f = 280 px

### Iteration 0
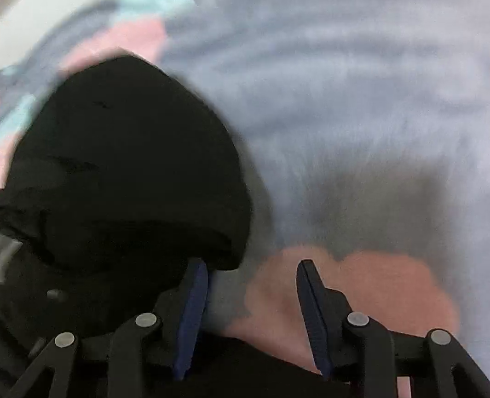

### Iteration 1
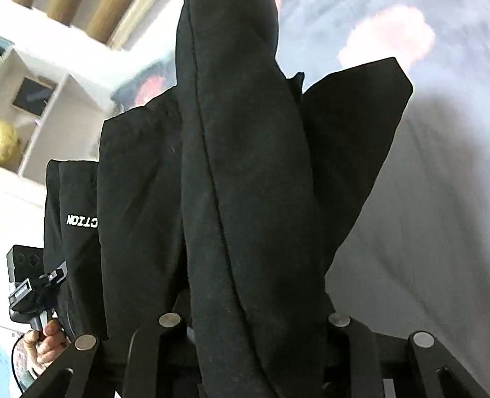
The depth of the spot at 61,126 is 1178 mm.
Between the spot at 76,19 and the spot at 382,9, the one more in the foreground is the spot at 382,9.
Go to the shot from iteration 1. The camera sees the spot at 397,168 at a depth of 283 mm.
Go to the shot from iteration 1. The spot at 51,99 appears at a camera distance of 1102 mm.
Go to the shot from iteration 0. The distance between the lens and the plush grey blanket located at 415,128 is 165 mm.
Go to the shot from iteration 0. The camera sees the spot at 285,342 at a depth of 154 mm.
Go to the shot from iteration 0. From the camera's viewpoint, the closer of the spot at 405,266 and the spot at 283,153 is the spot at 405,266.
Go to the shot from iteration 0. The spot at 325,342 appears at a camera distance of 74 mm.
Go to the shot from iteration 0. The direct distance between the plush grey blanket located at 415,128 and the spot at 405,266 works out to 94 mm.
